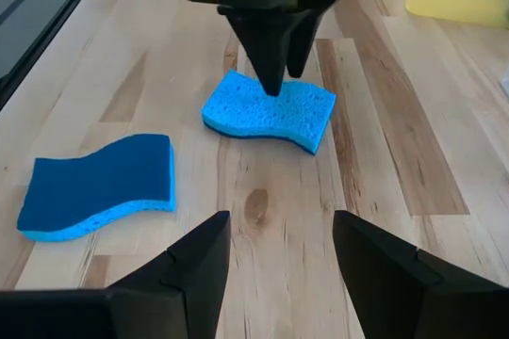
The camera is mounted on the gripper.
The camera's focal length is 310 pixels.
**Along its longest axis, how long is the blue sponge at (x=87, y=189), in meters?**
0.106

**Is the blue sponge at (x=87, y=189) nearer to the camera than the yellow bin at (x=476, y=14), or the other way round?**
blue sponge

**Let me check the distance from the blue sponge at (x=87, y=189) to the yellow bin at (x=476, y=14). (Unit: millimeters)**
448

